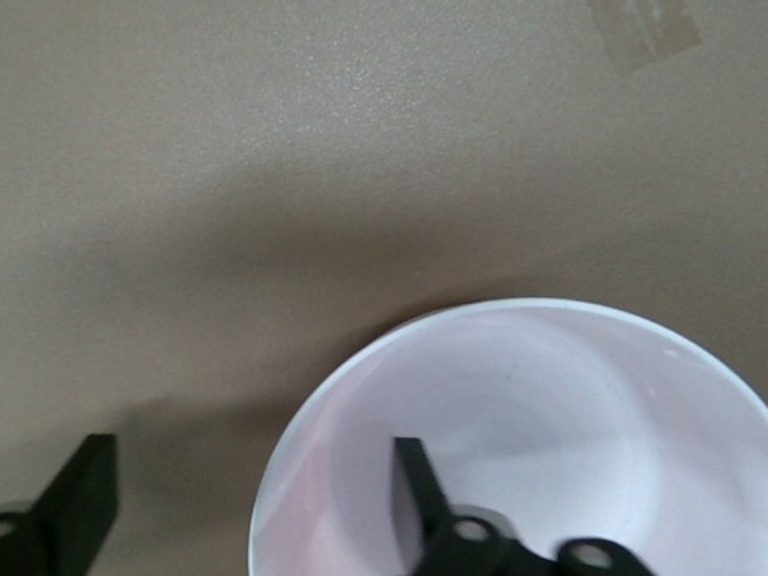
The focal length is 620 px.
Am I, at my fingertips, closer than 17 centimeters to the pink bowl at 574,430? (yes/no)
Yes
